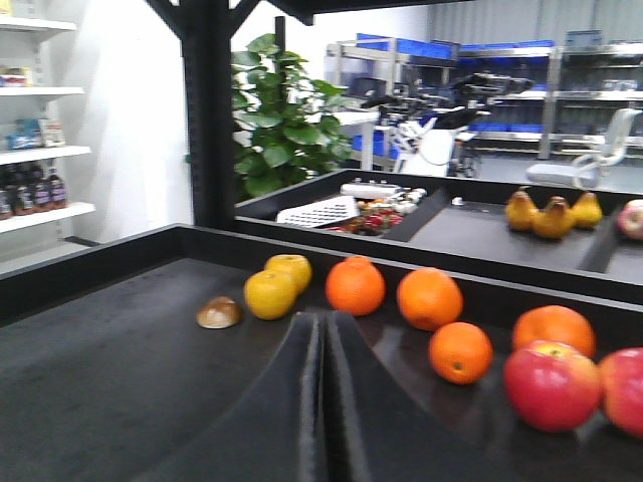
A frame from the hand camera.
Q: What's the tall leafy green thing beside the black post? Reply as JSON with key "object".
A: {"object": "plant"}
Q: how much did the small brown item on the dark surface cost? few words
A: can't tell from the photo
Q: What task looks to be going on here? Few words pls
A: picking or sorting fruit
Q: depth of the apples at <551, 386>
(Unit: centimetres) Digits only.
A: 50.2
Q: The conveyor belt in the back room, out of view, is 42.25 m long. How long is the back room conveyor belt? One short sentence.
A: The back room conveyor belt is 42.25 m long.
